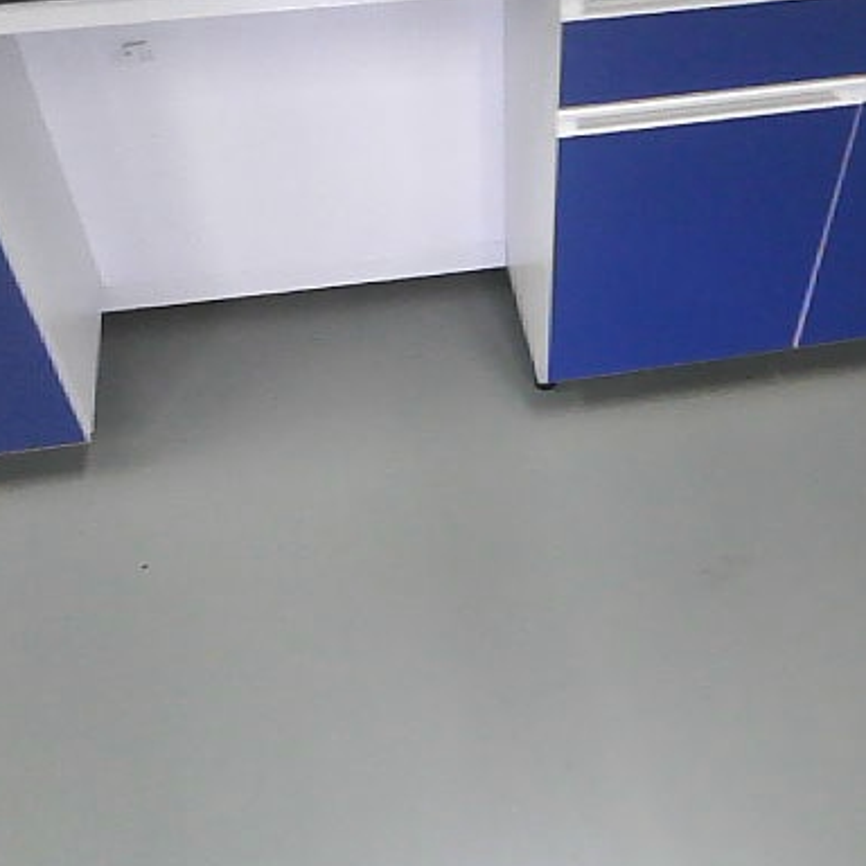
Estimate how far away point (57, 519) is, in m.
1.659
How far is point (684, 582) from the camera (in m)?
1.556
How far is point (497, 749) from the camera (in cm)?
139.4
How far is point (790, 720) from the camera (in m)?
1.414
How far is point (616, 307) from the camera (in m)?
1.583
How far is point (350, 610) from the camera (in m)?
1.527
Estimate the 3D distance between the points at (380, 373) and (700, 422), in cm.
53.1
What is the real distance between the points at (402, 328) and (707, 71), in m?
0.768
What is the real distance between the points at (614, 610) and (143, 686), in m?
0.643
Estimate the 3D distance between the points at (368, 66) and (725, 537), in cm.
85.9
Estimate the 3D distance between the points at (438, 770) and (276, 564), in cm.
40.0
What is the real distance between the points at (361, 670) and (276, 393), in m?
0.560
